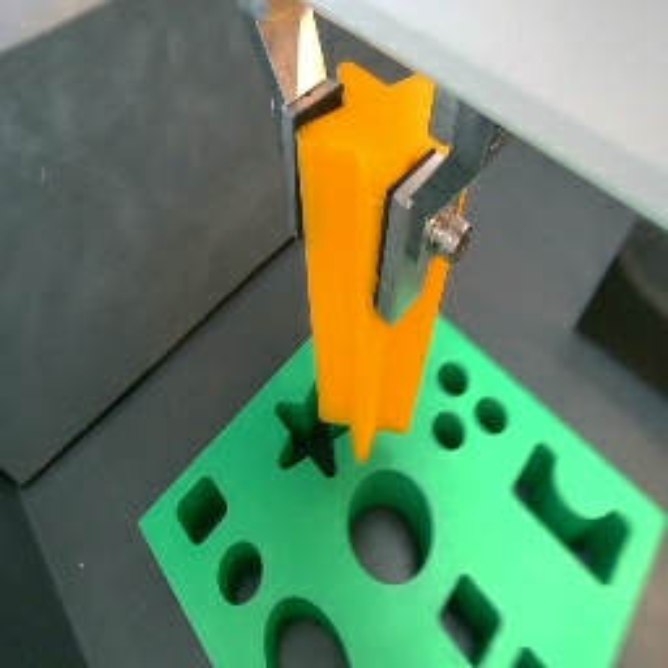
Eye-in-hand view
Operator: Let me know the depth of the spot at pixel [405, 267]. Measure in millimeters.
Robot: 123 mm
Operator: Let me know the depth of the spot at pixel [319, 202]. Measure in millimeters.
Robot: 132 mm
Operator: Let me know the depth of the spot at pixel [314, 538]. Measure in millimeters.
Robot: 246 mm
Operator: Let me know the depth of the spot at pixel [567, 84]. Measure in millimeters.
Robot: 64 mm
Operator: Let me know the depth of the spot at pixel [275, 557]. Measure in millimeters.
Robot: 242 mm
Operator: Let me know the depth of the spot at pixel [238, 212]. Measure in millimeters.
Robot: 392 mm
